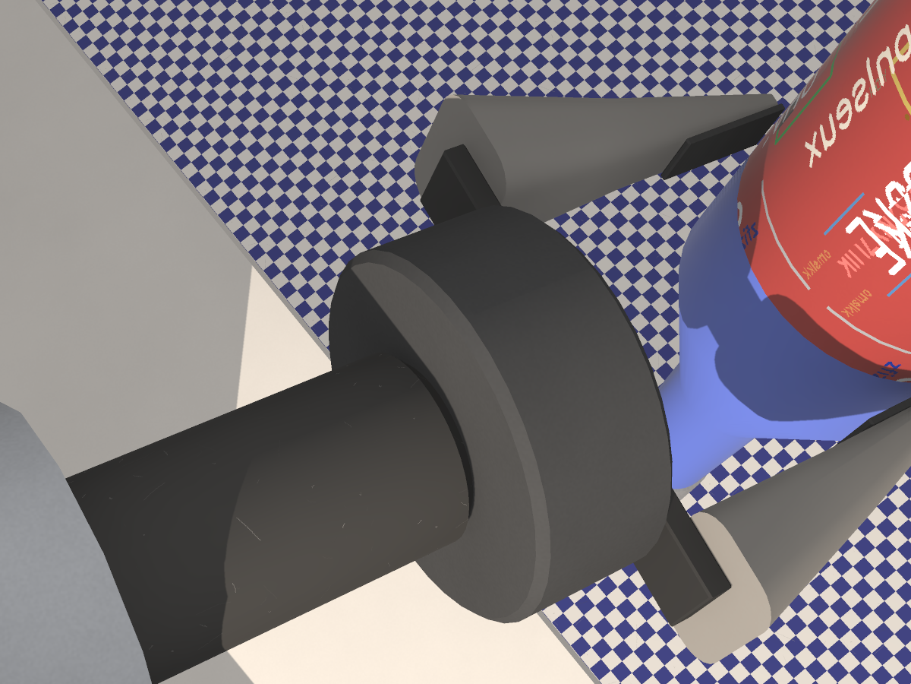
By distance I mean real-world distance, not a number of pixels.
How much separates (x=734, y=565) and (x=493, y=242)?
0.081 m

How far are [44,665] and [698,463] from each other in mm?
260

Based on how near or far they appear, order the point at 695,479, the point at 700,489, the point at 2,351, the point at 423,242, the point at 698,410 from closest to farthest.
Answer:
the point at 423,242
the point at 698,410
the point at 695,479
the point at 2,351
the point at 700,489

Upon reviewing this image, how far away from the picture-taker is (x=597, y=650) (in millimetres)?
1339

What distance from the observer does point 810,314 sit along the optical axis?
0.360m

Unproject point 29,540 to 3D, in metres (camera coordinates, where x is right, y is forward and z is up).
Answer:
(-0.070, 0.257, -0.032)

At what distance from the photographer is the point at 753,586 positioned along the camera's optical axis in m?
0.315

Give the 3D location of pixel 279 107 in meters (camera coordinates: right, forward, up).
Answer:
(-0.172, 1.541, 0.229)

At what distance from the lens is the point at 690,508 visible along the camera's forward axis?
53.80 inches

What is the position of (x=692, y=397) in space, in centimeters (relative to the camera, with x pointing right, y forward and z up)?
(6.6, 44.0, -1.6)

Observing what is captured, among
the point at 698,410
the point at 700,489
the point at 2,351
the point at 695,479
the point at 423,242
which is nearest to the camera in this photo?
the point at 423,242

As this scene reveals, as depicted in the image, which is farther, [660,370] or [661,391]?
[660,370]

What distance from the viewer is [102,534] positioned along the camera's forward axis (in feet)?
0.916

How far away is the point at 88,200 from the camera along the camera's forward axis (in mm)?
649

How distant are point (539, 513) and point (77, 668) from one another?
0.090 metres

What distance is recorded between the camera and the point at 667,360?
1411 mm

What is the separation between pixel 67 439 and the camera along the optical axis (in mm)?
618

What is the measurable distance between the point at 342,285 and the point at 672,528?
3.38 inches

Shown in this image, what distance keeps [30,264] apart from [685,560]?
39.8 cm

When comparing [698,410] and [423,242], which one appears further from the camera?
[698,410]

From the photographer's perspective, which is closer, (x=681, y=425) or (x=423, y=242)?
(x=423, y=242)

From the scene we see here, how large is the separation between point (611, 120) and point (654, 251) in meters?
1.092

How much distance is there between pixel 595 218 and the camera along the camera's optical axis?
1.462 m
